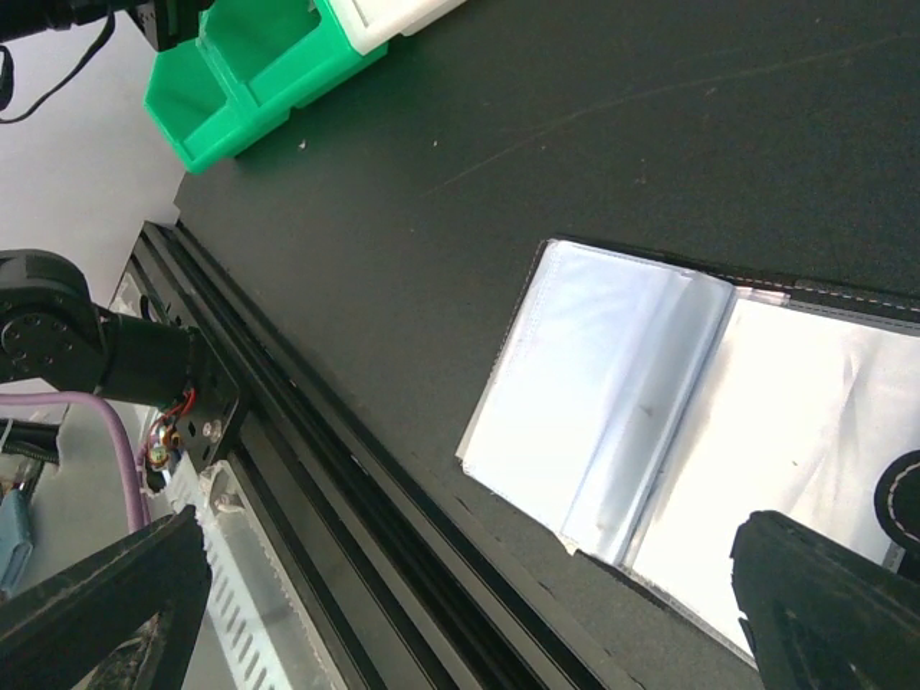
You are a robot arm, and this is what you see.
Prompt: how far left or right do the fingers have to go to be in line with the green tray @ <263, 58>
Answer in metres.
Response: Left: 0.148 m.

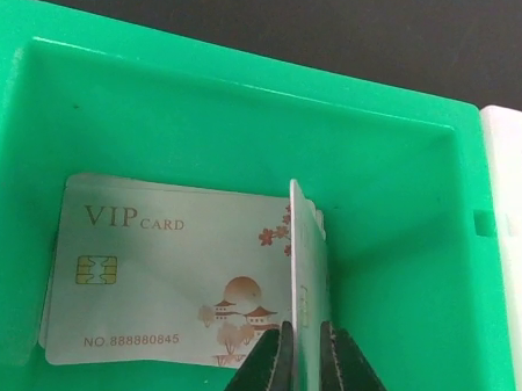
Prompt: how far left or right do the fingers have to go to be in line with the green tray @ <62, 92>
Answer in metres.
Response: Left: 0.056 m.

